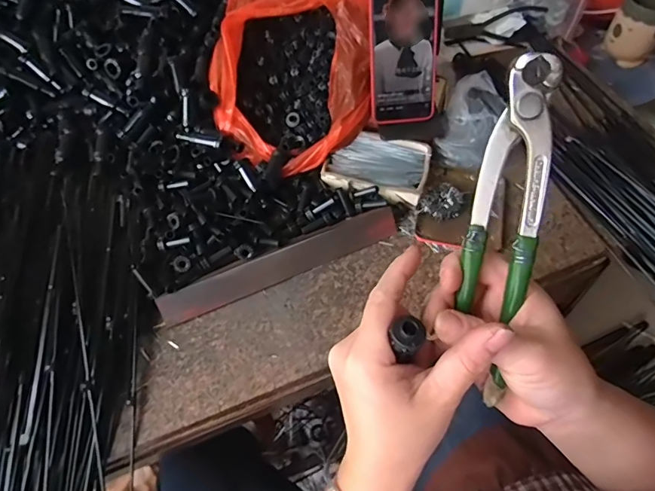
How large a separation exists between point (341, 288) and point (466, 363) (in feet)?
0.933

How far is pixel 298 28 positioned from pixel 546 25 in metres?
0.416

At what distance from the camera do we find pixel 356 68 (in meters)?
0.556

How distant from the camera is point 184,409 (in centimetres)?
44.8

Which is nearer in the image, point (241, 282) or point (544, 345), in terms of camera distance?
point (544, 345)

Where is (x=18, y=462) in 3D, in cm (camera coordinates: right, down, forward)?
(-27.0, 19.0, 38.9)

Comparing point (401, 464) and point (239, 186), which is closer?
point (401, 464)

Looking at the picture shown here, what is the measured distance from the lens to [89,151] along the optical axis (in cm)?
55.6

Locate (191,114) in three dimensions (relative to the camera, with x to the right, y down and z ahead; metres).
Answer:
(-0.170, -0.164, 0.559)

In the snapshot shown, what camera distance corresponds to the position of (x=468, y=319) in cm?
25.0

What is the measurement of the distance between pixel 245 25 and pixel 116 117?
21.0 cm

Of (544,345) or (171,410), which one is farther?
(171,410)

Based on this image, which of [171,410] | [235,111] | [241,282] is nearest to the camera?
[171,410]

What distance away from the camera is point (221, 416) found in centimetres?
45.7

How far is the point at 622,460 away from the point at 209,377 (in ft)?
1.170

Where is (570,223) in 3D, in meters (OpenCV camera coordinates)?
(0.297, -0.027, 0.547)

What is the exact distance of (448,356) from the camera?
0.237 metres

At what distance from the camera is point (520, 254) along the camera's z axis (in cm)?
25.1

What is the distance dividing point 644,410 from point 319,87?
18.84 inches

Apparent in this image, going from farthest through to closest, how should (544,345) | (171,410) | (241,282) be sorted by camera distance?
1. (241,282)
2. (171,410)
3. (544,345)

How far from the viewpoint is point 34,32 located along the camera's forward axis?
602 mm

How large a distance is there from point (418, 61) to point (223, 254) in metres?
0.326

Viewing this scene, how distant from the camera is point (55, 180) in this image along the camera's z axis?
52.8 centimetres
